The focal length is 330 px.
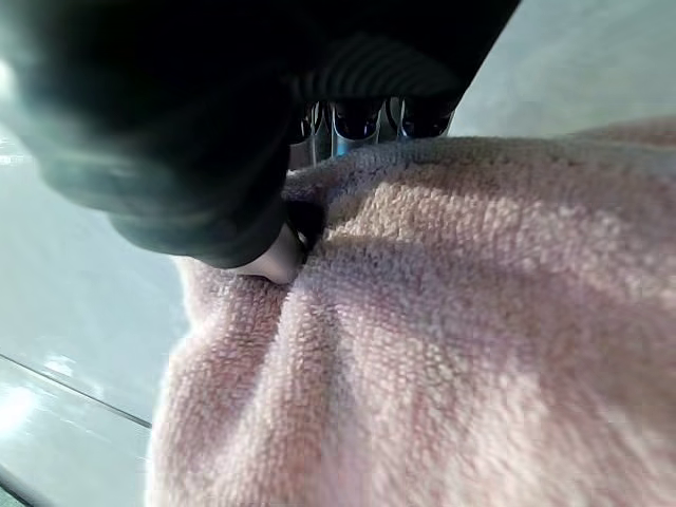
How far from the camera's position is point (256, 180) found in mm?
76

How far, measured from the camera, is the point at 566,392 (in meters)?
0.10

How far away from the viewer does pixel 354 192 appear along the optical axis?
9.5cm

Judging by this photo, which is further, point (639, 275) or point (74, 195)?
point (639, 275)

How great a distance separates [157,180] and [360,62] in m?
0.05

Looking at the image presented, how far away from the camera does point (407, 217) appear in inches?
3.49

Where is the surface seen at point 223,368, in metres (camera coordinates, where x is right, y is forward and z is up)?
(-0.026, 0.091, -0.027)

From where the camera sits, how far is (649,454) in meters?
0.09

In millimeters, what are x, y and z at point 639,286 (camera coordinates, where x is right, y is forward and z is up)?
(95, 99, -5)

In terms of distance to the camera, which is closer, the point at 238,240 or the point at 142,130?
the point at 142,130

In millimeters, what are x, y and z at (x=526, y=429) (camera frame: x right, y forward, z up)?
(59, 96, -46)

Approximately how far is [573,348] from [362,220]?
74mm

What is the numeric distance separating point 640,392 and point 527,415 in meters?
0.03

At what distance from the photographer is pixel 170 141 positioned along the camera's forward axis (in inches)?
2.31

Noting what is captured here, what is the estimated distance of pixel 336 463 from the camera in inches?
3.59

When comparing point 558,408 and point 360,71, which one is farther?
point 558,408

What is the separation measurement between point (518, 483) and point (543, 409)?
0.02 m

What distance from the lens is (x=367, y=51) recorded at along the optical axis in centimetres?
6.8

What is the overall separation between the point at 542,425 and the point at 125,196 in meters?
0.12

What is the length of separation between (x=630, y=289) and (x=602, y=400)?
0.03 m

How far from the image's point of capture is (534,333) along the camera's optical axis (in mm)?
100
